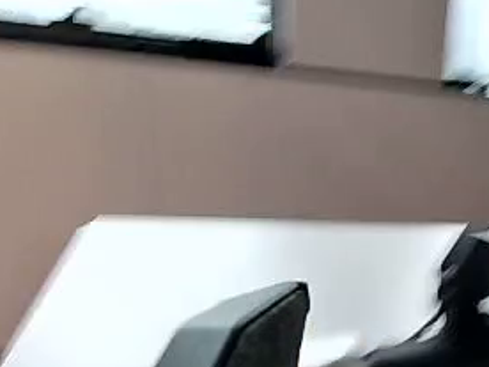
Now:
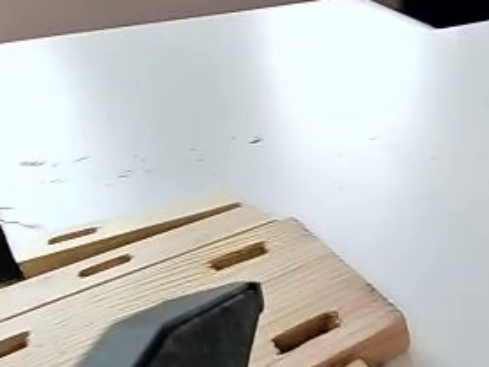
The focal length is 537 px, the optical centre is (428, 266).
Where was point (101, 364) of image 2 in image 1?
on the gripper
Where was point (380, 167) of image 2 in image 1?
out of view
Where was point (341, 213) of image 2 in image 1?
out of view
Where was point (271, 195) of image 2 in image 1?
out of view
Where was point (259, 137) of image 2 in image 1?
out of view
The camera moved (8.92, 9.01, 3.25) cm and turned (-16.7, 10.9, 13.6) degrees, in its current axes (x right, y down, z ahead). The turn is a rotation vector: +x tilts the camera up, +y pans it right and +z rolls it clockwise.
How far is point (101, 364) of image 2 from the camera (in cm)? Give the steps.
Same point in image 1: it moves with the camera, so can't triangulate
Depth ~ 6.9 cm
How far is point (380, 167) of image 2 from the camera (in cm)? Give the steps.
Same point in image 1: out of view, so can't triangulate
Depth ~ 48.3 cm
